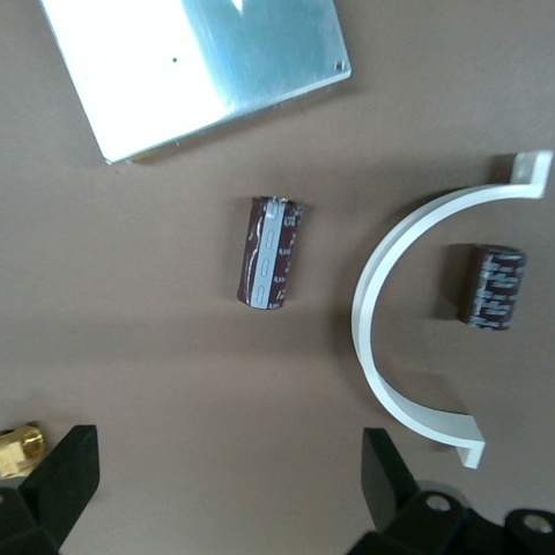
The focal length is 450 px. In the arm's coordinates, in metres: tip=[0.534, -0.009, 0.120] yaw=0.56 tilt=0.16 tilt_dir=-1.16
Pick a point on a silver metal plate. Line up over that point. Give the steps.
Silver metal plate: at (190, 64)
Where the gripper would land: (246, 327)
Error right in the picture ≈ -0.021 m
Error up in the picture ≈ 0.150 m
Picture right, in the arm's axes = (cos(yaw), sin(yaw)) = (cos(0.56), sin(0.56)) = (0.847, 0.531)
Picture up, in the arm's axes = (-sin(yaw), cos(yaw)) = (-0.531, 0.847)
Move = error right · picture right + error up · picture up = -0.021 · (0.847, 0.531) + 0.150 · (-0.531, 0.847) = (-0.097, 0.116) m
Goal = tip + move = (0.534, -0.009) + (-0.097, 0.116) = (0.437, 0.107) m
Length of the move = √((-0.097)² + 0.116²) = 0.151 m
Lined up already (within 0.02 m)? 0.151 ≥ 0.02, so no
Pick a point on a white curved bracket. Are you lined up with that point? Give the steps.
White curved bracket: at (375, 289)
Where the gripper would land: (246, 327)
Error right in the picture ≈ 0.076 m
Error up in the picture ≈ 0.031 m
Picture right, in the arm's axes = (cos(yaw), sin(yaw)) = (cos(0.56), sin(0.56)) = (0.847, 0.531)
Picture up, in the arm's axes = (-sin(yaw), cos(yaw)) = (-0.531, 0.847)
Move = error right · picture right + error up · picture up = 0.076 · (0.847, 0.531) + 0.031 · (-0.531, 0.847) = (0.048, 0.067) m
Goal = tip + move = (0.534, -0.009) + (0.048, 0.067) = (0.582, 0.058) m
Length of the move = √(0.048² + 0.067²) = 0.082 m
Lined up (within 0.02 m)? 0.082 ≥ 0.02, so no
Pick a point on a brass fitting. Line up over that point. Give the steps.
Brass fitting: at (10, 448)
Where the gripper would land: (246, 327)
Error right in the picture ≈ -0.161 m
Error up in the picture ≈ -0.077 m
Picture right, in the arm's axes = (cos(yaw), sin(yaw)) = (cos(0.56), sin(0.56)) = (0.847, 0.531)
Picture up, in the arm's axes = (-sin(yaw), cos(yaw)) = (-0.531, 0.847)
Move = error right · picture right + error up · picture up = -0.161 · (0.847, 0.531) + (-0.077) · (-0.531, 0.847) = (-0.095, -0.151) m
Goal = tip + move = (0.534, -0.009) + (-0.095, -0.151) = (0.439, -0.160) m
Length of the move = √((-0.095)² + (-0.151)²) = 0.178 m
Lined up already (within 0.02 m)? 0.178 ≥ 0.02, so no
